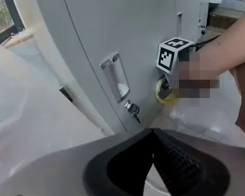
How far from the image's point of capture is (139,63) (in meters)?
0.26

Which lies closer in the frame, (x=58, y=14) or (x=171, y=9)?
(x=58, y=14)

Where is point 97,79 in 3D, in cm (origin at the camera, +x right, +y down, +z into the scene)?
(-4.2, -3.0, 19.9)

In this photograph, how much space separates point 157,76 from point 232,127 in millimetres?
370

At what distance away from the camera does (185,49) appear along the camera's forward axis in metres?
0.24

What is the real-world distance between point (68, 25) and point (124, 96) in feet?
0.60

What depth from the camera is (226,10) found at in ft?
1.84

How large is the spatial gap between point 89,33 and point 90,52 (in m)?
0.03

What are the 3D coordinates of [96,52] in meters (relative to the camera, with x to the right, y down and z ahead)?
(-0.041, -0.067, 0.173)

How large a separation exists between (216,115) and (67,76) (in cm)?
52.8

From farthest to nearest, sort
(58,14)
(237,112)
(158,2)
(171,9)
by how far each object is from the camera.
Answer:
(237,112) → (171,9) → (158,2) → (58,14)

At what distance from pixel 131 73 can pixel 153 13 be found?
14.6cm

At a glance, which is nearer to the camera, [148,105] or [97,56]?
[97,56]

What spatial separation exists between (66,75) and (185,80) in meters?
0.26

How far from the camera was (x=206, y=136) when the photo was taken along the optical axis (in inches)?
14.89

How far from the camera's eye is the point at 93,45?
163mm

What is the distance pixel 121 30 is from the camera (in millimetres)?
184

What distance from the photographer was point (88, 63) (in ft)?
0.57

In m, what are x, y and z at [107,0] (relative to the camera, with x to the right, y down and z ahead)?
(-0.029, -0.136, 0.138)

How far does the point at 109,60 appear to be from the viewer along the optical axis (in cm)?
19.7

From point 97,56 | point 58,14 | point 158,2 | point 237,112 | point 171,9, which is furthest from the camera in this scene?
point 237,112

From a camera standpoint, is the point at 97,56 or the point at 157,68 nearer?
the point at 97,56

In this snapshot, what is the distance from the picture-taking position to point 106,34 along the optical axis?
0.17m
